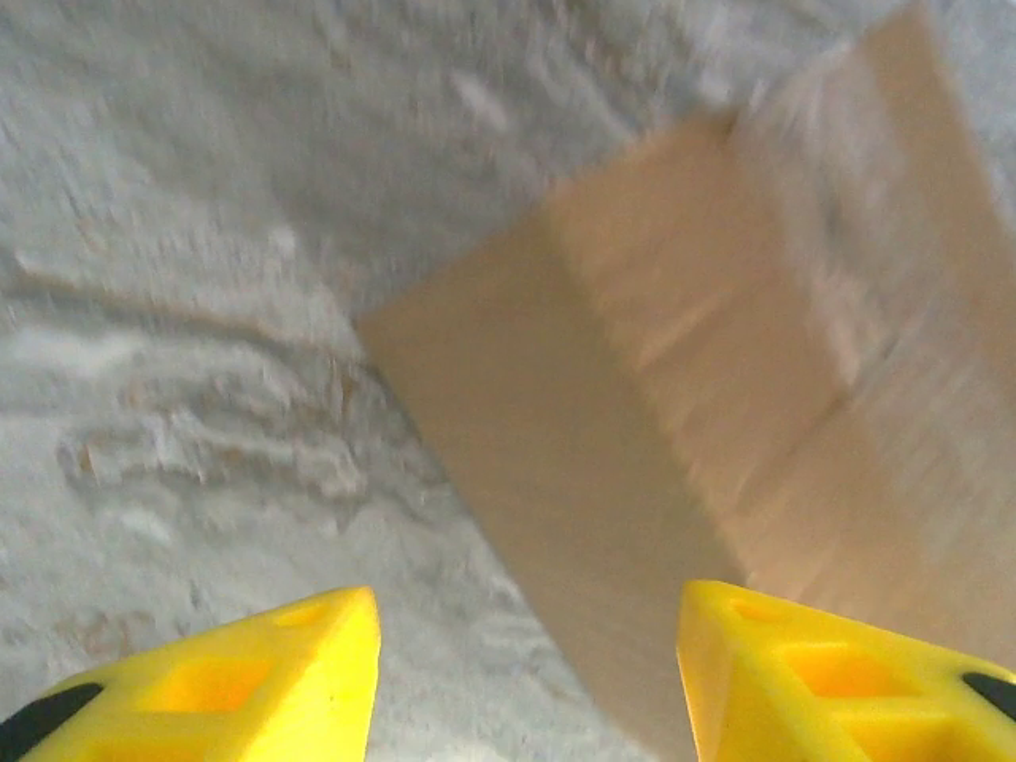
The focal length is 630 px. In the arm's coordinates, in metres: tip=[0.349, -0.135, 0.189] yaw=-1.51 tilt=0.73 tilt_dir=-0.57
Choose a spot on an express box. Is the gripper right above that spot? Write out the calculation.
Express box: at (667, 397)
Spot straight below the gripper: (322, 517)
Offset right in the image ≈ 0.033 m
Offset up in the image ≈ 0.034 m
Image right, in the arm's axes = (cos(yaw), sin(yaw)) = (cos(-1.51), sin(-1.51)) = (0.061, -0.998)
Image up, in the arm's axes = (-sin(yaw), cos(yaw)) = (0.998, 0.061)
Move = offset right · image right + offset up · image up = 0.033 · (0.061, -0.998) + 0.034 · (0.998, 0.061) = (0.036, -0.031) m
Goal = tip + move = (0.349, -0.135) + (0.036, -0.031) = (0.385, -0.166) m
Length of the move = √(0.036² + (-0.031)²) = 0.048 m
Lined up (within 0.02 m)? 0.048 ≥ 0.02, so no
